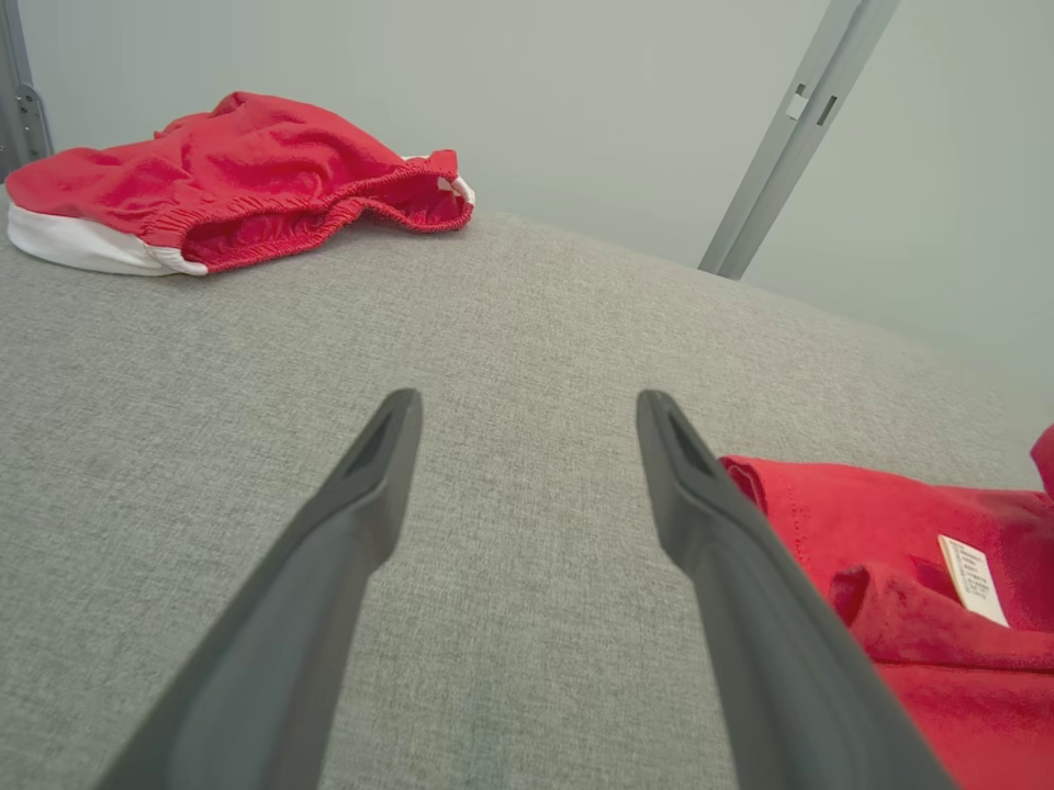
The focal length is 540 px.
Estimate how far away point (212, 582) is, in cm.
15.6
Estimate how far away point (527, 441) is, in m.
0.23
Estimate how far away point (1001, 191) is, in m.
0.61
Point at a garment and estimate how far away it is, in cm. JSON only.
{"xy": [222, 195], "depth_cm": 27.6}
